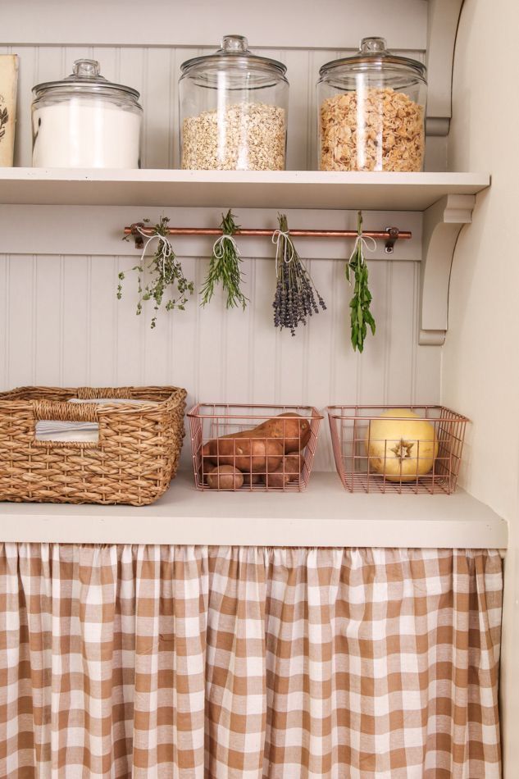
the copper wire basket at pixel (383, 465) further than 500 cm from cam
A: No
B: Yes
A
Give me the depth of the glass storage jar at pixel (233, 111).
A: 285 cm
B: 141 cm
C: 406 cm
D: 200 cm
D
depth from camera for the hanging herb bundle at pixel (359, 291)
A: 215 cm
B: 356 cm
A
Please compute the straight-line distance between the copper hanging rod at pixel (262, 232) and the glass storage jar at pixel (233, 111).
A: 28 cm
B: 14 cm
A
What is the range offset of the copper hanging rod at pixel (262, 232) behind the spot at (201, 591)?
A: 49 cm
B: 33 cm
B
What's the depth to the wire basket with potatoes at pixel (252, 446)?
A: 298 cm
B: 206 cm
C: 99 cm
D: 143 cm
B
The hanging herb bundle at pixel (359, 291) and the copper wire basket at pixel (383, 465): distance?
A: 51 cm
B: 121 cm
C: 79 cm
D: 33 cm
D
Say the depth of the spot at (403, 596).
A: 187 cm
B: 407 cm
A
